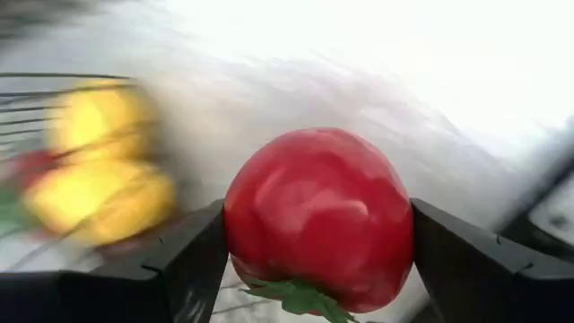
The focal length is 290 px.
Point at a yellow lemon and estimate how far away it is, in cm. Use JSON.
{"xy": [99, 201], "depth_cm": 16.3}
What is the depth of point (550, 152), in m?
0.184
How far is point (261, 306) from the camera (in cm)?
28.3
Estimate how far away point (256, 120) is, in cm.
20.0
